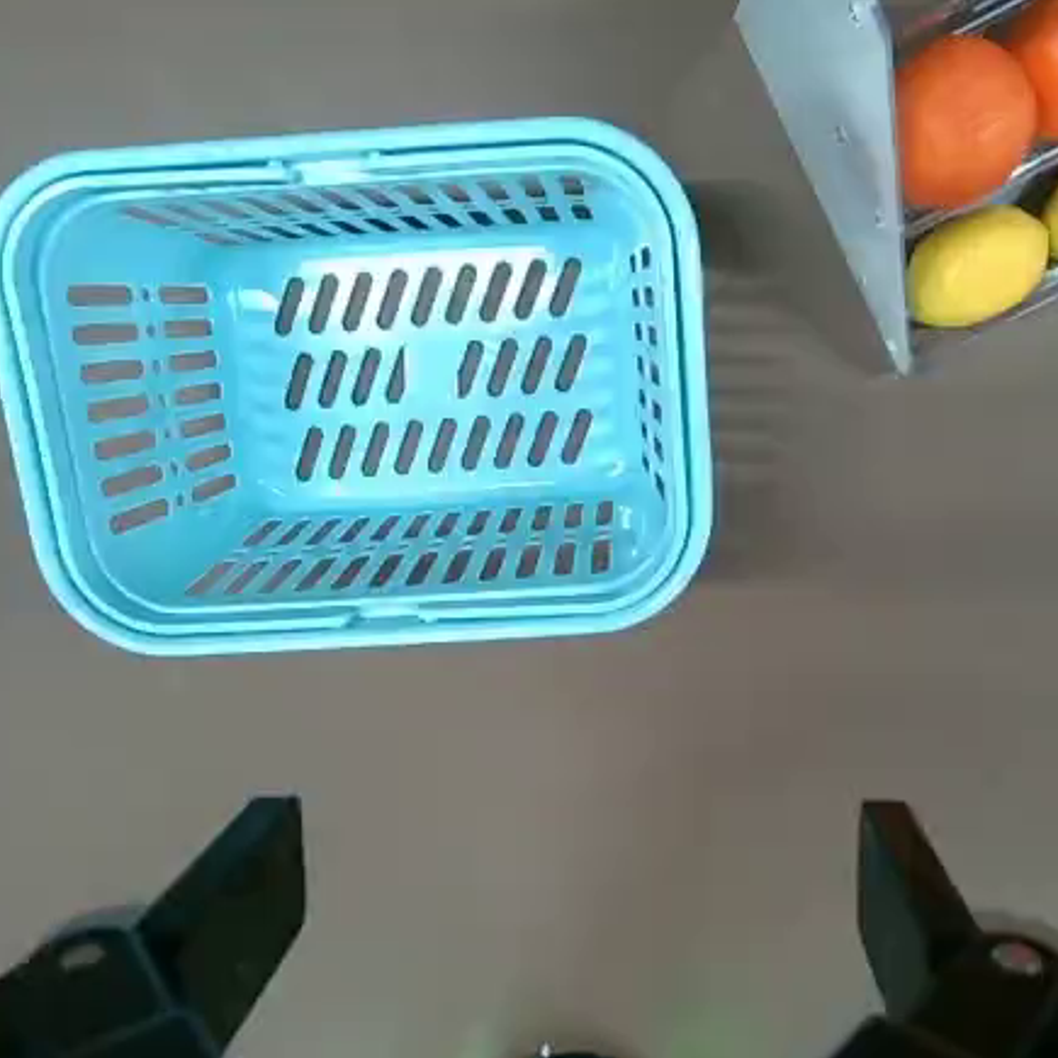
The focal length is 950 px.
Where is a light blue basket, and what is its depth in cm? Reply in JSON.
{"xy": [353, 387], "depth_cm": 60.3}
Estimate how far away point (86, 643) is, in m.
0.64
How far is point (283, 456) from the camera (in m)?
0.61
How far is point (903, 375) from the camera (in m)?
0.60
